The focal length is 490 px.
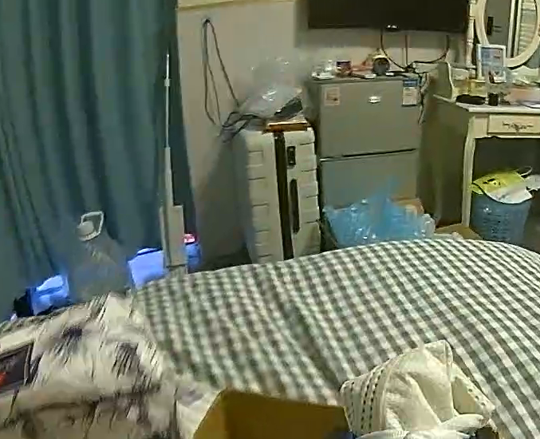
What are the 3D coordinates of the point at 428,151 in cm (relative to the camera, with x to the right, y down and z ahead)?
(67.3, -31.0, 205.9)

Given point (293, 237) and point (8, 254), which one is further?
point (8, 254)

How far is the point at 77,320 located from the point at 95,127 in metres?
2.16

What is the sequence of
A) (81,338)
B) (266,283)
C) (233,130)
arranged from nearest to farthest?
(81,338)
(266,283)
(233,130)

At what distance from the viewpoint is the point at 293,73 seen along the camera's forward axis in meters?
1.93

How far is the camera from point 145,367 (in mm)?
133

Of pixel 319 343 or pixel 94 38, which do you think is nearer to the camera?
pixel 319 343

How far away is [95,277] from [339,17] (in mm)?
1406

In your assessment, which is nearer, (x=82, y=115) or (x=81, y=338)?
(x=81, y=338)

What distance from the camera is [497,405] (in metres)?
0.43

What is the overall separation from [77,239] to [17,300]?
1.882ft

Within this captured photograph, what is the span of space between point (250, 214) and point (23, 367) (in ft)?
5.83

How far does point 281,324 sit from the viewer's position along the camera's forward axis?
60.6cm

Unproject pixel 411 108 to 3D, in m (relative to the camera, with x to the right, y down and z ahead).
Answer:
(0.535, -0.454, 1.875)

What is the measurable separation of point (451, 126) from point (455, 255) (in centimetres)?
144.1

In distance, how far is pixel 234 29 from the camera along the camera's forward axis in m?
2.03

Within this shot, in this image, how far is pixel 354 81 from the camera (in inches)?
70.92

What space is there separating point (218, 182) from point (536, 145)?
1.55 meters

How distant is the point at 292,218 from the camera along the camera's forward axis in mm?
1915

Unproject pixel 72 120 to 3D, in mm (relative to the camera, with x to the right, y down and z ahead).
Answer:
(-913, -470, 2085)

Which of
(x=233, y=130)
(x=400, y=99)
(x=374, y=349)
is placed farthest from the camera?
(x=233, y=130)

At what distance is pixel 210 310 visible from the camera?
0.63m

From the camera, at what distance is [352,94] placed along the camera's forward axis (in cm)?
181.2
